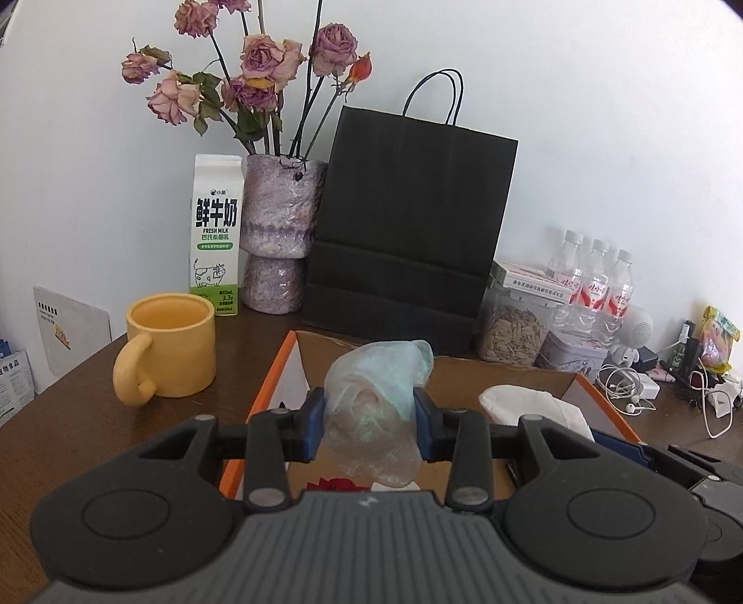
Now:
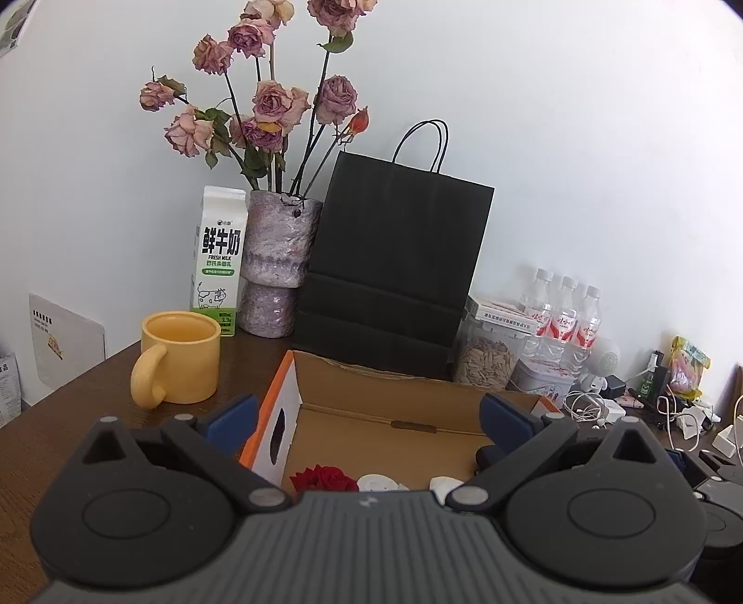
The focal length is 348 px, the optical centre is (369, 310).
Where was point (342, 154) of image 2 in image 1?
[345, 109]
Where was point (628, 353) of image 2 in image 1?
[660, 323]
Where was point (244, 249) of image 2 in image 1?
[243, 220]
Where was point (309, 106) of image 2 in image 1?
[304, 58]
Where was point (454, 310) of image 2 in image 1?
[478, 277]
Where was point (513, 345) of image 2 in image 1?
[543, 315]
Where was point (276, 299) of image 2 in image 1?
[282, 272]
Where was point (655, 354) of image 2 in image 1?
[687, 325]
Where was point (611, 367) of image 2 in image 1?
[644, 338]
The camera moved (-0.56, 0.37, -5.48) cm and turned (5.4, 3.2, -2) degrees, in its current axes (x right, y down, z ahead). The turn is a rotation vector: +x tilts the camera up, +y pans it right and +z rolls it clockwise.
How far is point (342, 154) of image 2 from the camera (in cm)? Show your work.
Same point in image 1: (345, 109)
Lens distortion: too large to triangulate
Estimated depth ≈ 50.7 cm
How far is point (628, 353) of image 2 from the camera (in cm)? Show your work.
Same point in image 1: (660, 323)
Lens distortion: too large to triangulate
Estimated depth ≈ 65.2 cm
